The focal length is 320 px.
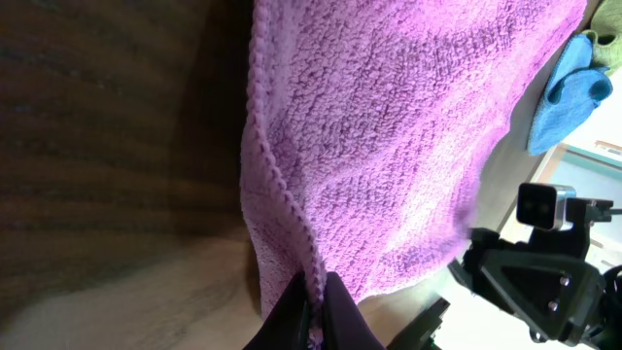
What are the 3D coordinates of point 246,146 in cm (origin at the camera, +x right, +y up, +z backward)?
(-1.7, 0.7, -8.0)

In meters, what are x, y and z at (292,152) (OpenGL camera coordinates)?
(-0.007, 0.007, -0.097)

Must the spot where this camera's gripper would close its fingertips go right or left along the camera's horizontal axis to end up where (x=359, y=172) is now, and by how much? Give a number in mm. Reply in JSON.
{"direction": "right", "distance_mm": 20}

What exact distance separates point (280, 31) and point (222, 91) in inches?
0.81

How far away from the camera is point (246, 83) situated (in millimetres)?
79

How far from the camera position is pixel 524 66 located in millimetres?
253

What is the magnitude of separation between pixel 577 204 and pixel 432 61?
0.26 meters

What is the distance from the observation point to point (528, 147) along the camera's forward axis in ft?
1.75

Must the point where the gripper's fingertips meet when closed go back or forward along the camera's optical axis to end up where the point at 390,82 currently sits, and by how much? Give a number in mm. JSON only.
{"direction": "forward", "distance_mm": 18}

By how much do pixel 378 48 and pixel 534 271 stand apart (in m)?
0.25

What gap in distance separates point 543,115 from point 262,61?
497 millimetres

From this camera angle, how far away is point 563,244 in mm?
284

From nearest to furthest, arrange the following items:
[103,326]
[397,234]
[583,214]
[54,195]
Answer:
[54,195], [103,326], [397,234], [583,214]

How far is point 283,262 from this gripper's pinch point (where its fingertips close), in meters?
0.01

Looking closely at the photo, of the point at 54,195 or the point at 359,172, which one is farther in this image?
the point at 359,172

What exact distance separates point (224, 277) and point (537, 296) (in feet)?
0.86

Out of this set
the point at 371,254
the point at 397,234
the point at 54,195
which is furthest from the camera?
the point at 397,234

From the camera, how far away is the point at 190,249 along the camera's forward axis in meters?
0.09

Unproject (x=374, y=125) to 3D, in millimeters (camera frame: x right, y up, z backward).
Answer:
(22, 18, -116)

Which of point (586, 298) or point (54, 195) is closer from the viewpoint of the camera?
point (54, 195)

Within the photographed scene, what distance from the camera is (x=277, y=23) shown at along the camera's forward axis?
0.07 meters

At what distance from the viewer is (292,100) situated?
90 millimetres

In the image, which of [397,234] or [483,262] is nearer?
[397,234]

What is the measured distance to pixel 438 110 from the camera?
0.15 meters

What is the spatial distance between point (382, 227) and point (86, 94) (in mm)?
139

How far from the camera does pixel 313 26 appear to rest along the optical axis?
0.278ft

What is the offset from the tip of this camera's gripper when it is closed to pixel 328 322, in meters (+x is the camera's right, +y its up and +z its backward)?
(0.004, 0.003, 0.030)
